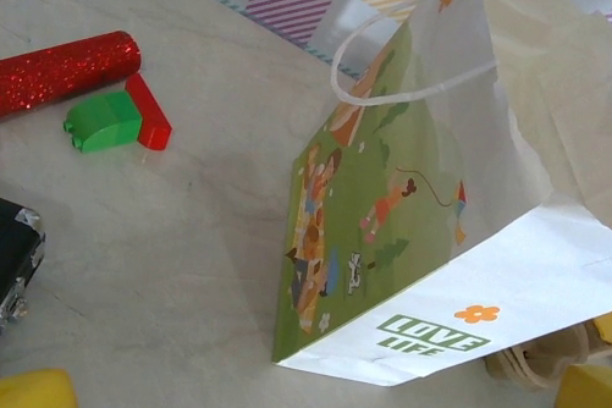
Question: Which side should I shove the green block near [104, 121] from, left or right, so it slides out of the frame across the closer side edge?
Answer: Right

Question: With pixel x increasing to the right, is the image centre's x minus the green block near [104, 121]'s x-coordinate positive or negative?
Answer: Positive

